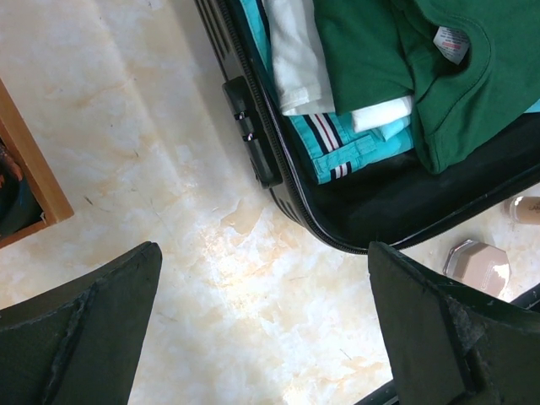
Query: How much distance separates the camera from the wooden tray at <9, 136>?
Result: approx. 24.1 centimetres
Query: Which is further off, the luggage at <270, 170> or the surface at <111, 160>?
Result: the surface at <111, 160>
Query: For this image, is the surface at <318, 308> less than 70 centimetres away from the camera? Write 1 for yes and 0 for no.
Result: 1
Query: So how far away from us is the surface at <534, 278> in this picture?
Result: approx. 45.6 centimetres
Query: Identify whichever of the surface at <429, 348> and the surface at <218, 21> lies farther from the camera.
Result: the surface at <218, 21>
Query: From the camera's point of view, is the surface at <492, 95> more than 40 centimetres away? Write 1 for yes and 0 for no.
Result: 0
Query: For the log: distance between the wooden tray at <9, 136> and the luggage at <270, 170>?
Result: approx. 17.9 centimetres
